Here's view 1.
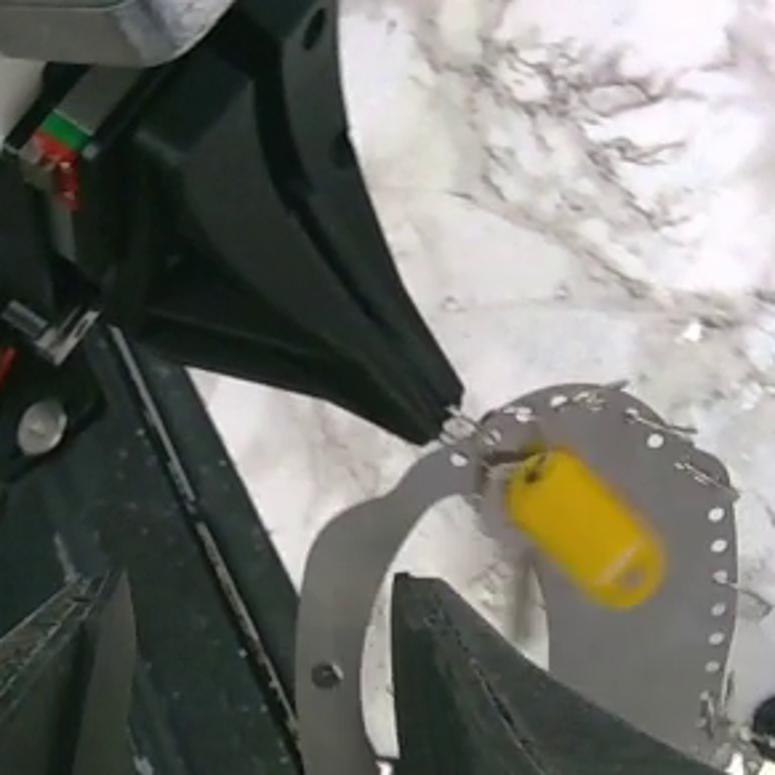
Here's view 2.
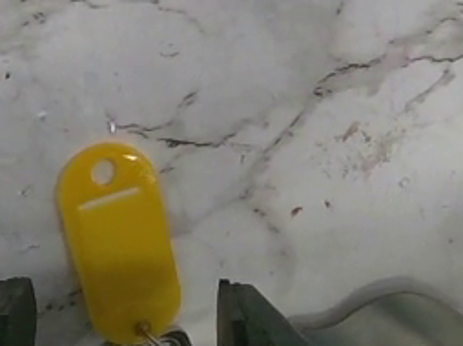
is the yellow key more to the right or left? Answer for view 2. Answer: Left
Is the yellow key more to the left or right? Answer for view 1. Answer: Right
